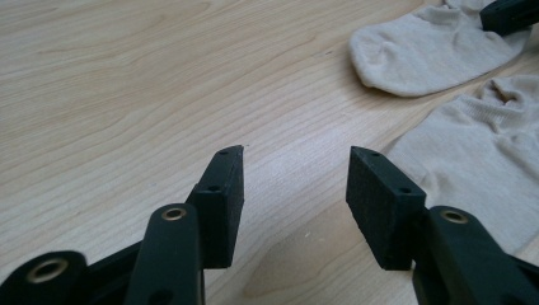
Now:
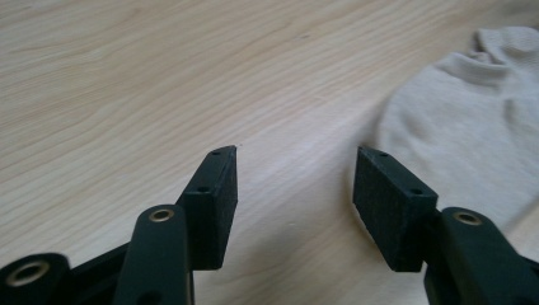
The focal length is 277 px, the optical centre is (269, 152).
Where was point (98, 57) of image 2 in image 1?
[125, 62]
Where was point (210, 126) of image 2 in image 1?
[238, 137]
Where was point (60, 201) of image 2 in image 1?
[90, 206]
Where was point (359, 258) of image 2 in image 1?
[388, 276]
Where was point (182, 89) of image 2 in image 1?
[210, 99]
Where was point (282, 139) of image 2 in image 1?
[310, 153]
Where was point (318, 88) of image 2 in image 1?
[344, 104]
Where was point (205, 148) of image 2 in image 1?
hidden
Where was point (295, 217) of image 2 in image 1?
[325, 233]
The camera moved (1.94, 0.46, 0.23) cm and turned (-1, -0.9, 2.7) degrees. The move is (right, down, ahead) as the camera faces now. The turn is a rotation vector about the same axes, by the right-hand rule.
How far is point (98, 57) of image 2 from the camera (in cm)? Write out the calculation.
In image 1: (125, 62)
Lens distortion: small
With the camera's turn undone = (125, 62) rotated by (1, 0.9, -2.7) degrees = (126, 64)
Disparity in x = 126 - 98 = 28 px
Pixels from centre = 126 - 269 = -143 px
Depth = (focal length * move right - pixels from centre * move ahead) / disparity = (277 * 1.94 - (-143) * 0.23) / 28 = (537.38 - (-32.89)) / 28 = 570.27 / 28 = 20.4 cm
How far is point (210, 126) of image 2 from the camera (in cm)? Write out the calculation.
In image 1: (238, 137)
Lens distortion: small
With the camera's turn undone = (238, 137) rotated by (1, 0.9, -2.7) degrees = (242, 134)
Disparity in x = 242 - 210 = 32 px
Pixels from centre = 242 - 269 = -27 px
Depth = (focal length * move right - pixels from centre * move ahead) / disparity = (277 * 1.94 - (-27) * 0.23) / 32 = (537.38 - (-6.21)) / 32 = 543.59 / 32 = 17.0 cm
